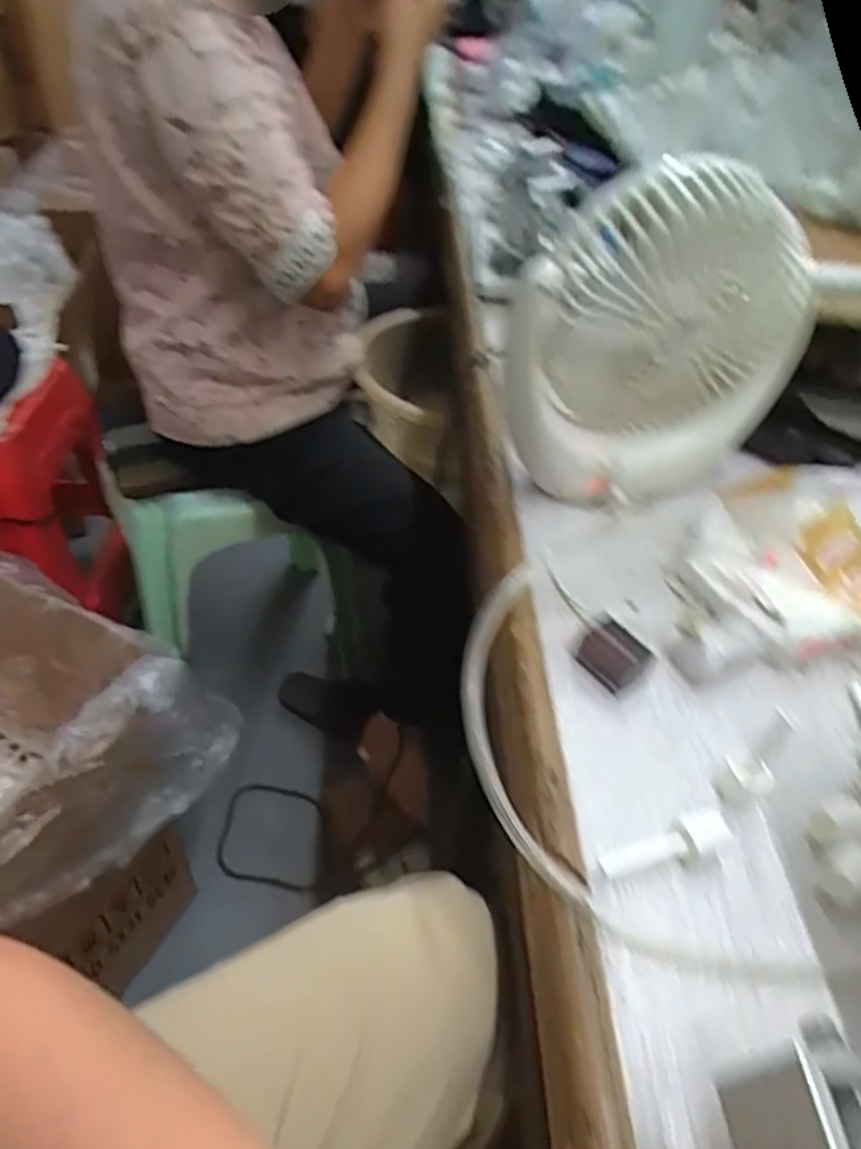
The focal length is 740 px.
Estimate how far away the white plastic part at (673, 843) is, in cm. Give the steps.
Endpoints: (599, 873), (727, 823)
True size ≈ 6.3 cm
Size in pixels = sqrt((727 - 599)^2 + (873 - 823)^2) = 137 px
Distance = focal length * true size / size in pixels = 740 * 6.3 / 137 = 34.0 cm
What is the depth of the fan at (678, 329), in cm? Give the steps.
Endpoints: (663, 159), (663, 495)
True size ≈ 22.0 cm
Size in pixels = 495 - 159 = 336 px
Distance = focal length * true size / size in pixels = 740 * 22.0 / 336 = 48.5 cm
